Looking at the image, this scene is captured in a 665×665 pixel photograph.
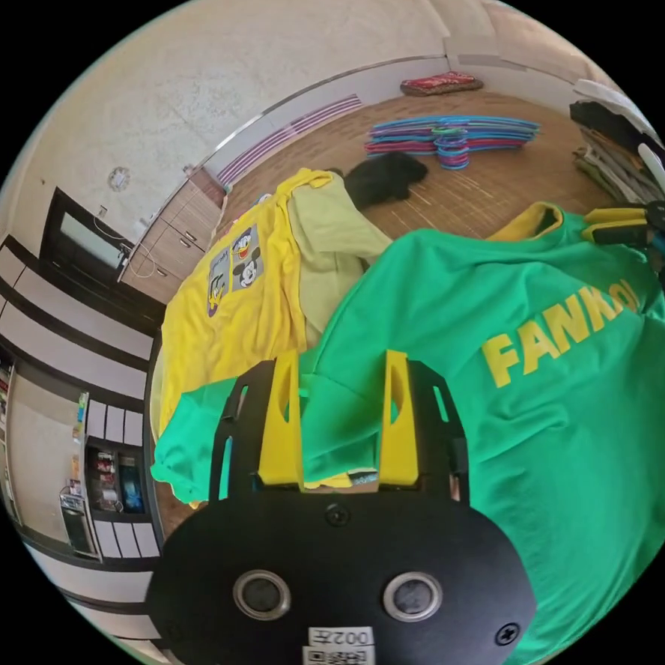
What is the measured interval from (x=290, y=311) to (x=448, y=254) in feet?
0.715

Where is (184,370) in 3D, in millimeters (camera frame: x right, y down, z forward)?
(-322, 75, 390)

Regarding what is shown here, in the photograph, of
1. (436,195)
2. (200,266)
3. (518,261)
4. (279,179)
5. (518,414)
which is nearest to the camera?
(518,414)

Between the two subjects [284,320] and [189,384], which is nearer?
[284,320]

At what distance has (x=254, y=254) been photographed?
0.445 metres

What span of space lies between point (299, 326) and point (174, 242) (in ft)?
6.156

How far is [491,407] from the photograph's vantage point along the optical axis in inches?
5.91

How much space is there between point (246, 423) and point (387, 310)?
142 mm

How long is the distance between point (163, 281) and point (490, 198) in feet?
7.783

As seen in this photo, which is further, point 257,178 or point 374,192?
point 257,178

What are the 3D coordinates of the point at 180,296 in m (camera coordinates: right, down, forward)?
(-0.427, -0.109, 0.507)

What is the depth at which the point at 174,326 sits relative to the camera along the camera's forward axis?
1.477 ft

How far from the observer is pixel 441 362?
0.163 m

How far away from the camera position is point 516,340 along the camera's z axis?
0.160 metres

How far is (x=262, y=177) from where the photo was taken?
1108mm

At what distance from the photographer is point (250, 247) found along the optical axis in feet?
1.530

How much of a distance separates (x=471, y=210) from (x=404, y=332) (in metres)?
0.301

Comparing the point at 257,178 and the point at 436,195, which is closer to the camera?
the point at 436,195

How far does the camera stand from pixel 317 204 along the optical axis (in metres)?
0.352

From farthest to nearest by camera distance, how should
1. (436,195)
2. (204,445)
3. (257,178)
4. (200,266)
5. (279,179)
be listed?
(257,178), (279,179), (200,266), (436,195), (204,445)

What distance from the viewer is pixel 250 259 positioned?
0.450 m

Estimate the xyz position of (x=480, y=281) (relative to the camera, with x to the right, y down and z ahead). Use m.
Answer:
(0.138, -0.051, 0.166)

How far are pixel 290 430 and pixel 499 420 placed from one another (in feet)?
0.613
